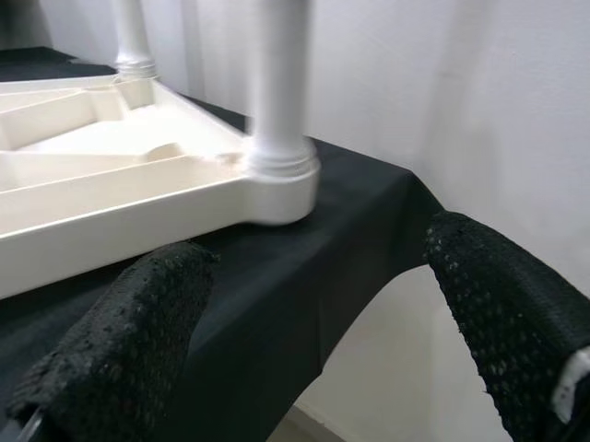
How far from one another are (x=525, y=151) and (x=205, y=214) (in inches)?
13.60

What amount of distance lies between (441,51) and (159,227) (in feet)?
1.180

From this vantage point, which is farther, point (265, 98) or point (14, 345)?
point (265, 98)

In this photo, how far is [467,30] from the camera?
1.292ft

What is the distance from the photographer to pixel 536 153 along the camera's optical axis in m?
0.393

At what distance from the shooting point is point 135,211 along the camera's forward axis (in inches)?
9.22

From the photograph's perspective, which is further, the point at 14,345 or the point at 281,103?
the point at 281,103

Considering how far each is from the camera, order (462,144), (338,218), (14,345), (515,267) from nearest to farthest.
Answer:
(515,267) < (14,345) < (338,218) < (462,144)

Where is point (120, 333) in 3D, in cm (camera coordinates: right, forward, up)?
(-2.9, 6.1, -1.9)

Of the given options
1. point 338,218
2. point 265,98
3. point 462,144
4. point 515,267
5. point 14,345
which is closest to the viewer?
point 515,267

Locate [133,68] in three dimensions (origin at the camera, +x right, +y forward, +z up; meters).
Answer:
(-0.225, 0.505, 0.207)

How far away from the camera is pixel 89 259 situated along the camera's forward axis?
0.230 metres

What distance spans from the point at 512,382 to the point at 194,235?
0.749ft

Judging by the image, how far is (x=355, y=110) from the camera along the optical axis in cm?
49.8

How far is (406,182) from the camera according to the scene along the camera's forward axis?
0.420 meters

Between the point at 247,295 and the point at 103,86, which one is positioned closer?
the point at 247,295

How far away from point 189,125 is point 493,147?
348mm

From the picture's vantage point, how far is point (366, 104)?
0.486 m

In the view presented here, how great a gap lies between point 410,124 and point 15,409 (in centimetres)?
47.0

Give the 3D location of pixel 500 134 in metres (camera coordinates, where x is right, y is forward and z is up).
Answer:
(0.222, 0.408, 0.094)

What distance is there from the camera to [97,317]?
63mm

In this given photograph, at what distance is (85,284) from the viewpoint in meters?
0.230

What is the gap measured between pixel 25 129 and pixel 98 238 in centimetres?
24.9
